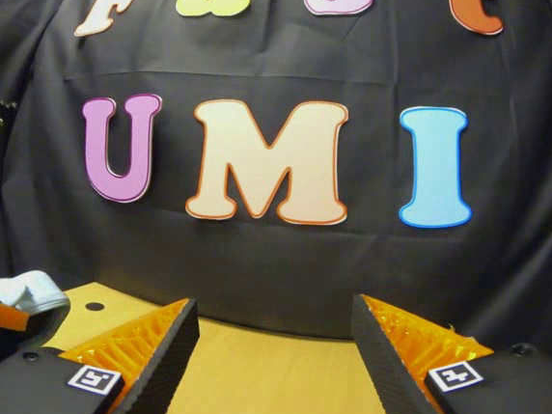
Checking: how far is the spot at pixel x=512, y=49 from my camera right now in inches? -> 22.1
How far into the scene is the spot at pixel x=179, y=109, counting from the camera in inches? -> 29.2
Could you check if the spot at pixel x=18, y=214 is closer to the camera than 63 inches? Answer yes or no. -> yes
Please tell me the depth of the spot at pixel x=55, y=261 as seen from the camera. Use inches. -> 34.7
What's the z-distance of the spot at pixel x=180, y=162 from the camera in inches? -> 29.6
